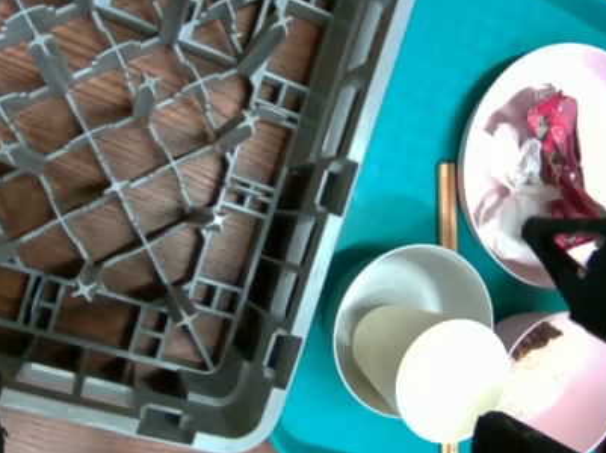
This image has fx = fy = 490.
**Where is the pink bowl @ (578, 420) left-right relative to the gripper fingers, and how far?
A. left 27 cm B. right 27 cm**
B.

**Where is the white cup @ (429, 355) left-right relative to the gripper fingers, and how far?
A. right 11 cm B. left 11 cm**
A.

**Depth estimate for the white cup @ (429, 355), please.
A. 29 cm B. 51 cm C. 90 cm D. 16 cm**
A.

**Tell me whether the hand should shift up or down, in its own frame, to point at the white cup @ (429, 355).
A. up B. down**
B.

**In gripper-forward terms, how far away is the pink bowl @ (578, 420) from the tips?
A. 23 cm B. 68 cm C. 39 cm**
A.

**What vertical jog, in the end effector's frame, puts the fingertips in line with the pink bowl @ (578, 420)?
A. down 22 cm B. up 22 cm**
A.

